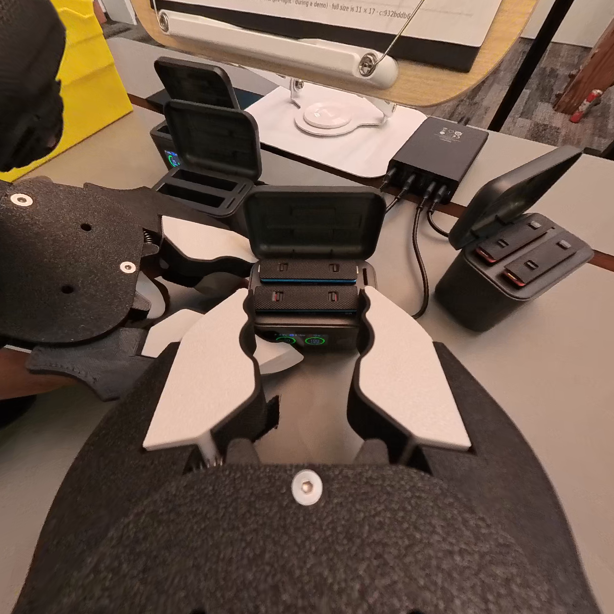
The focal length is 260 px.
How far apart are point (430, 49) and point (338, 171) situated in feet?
0.445

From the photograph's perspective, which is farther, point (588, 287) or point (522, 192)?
point (588, 287)

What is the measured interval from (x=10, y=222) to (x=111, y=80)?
0.369 m

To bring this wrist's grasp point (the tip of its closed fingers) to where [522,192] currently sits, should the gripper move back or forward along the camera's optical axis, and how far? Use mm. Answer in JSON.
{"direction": "forward", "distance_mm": 25}

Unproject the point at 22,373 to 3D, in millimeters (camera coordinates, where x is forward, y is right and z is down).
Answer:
(113, -125, 29)

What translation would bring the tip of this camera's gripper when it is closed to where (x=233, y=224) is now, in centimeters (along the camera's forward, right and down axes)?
(4.9, -5.6, -5.3)

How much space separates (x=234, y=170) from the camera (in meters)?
0.215

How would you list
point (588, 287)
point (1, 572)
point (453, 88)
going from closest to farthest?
1. point (1, 572)
2. point (453, 88)
3. point (588, 287)

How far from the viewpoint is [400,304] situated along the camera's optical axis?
20.1 cm

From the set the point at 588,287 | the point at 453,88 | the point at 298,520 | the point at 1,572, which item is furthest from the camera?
the point at 588,287

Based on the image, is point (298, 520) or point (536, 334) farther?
point (536, 334)

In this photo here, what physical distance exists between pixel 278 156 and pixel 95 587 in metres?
0.345

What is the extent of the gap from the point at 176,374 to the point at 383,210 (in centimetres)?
12.5

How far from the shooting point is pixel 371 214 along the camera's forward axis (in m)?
0.144

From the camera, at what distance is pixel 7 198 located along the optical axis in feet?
0.326

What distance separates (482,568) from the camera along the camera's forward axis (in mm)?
40

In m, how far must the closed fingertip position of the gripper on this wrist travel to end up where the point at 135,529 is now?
0.114

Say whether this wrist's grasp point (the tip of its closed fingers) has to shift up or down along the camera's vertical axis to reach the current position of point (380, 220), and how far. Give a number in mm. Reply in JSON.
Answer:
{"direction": "up", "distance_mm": 40}

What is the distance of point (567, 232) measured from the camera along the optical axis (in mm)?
161

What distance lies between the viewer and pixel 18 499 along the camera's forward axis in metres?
0.144

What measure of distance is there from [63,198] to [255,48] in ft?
0.591

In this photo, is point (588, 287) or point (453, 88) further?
point (588, 287)

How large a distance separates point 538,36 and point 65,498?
4.984ft

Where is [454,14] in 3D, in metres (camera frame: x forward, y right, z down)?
(0.150, 0.086, -0.170)

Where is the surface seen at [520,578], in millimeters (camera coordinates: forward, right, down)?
(39, 32, 41)

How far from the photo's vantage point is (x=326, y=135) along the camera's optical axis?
312 mm

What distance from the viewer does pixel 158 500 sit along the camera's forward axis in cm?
4.8
